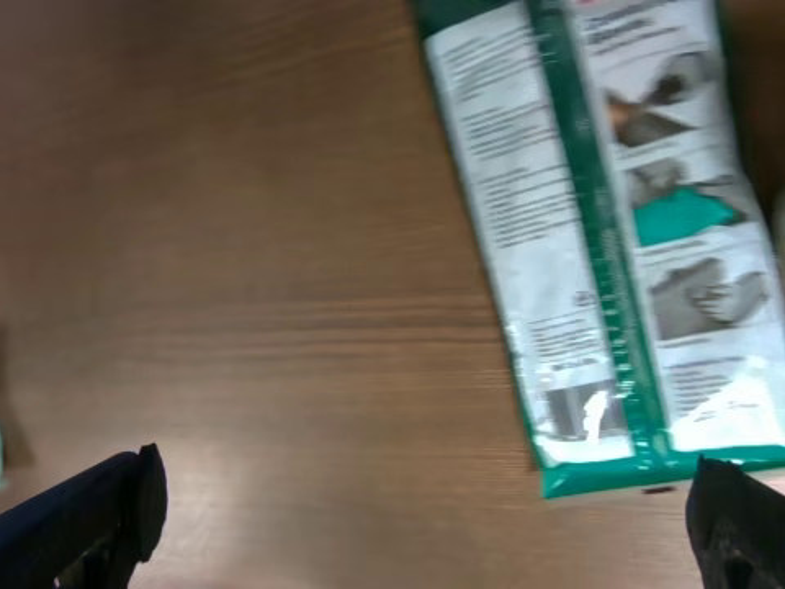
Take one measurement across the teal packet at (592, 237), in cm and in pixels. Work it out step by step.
Real size ≈ 13.3 cm
Endpoints: (486, 262), (754, 200)
Apparent size = √((754 - 486)² + (262 - 200)²) = 275 px
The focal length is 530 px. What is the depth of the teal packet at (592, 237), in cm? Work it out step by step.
Distance from the camera = focal length · real size / apparent size = 530 · 13.3 / 275 = 25.6 cm
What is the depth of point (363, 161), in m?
0.31
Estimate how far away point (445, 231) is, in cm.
30.6
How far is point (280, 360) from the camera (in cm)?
35.1
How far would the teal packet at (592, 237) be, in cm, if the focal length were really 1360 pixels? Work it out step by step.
Distance from the camera = focal length · real size / apparent size = 1360 · 13.3 / 275 = 65.8 cm
